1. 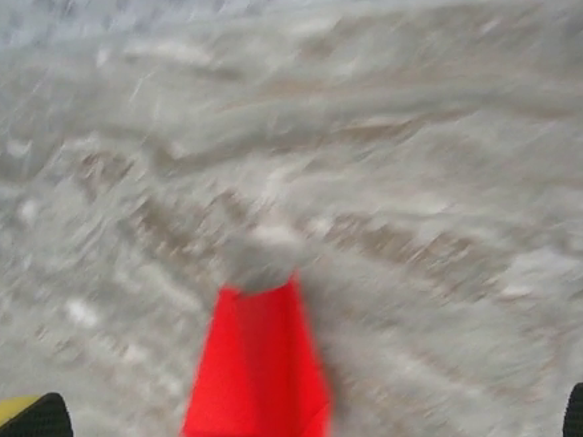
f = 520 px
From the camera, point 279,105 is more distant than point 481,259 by 3.4 in.
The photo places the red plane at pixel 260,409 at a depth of 12.2 in.
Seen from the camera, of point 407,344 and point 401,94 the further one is point 401,94.
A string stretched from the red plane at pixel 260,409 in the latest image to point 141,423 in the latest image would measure 3.5 in.
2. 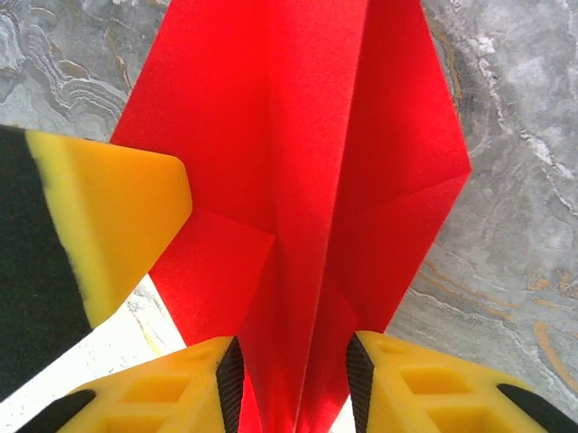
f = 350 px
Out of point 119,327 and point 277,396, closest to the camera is point 277,396.
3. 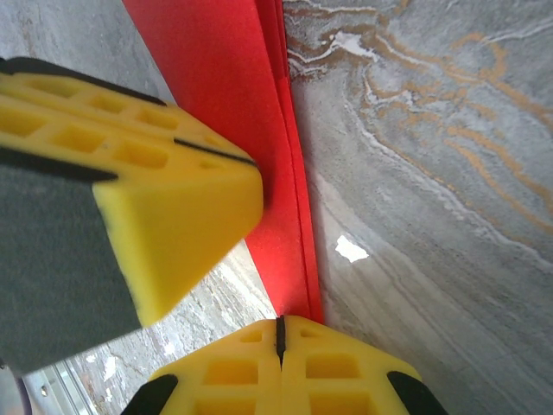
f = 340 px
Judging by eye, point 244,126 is 3.5 in from the camera.
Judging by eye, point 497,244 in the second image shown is 3.9 in from the camera.
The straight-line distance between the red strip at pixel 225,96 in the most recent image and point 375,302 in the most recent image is 2.5 in.
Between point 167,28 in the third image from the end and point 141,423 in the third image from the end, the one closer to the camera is point 141,423 in the third image from the end.
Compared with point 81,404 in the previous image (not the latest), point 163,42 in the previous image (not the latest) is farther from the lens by 1.3 in.
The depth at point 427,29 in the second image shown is 3.8 in.
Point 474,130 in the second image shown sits 4.0 in from the camera.
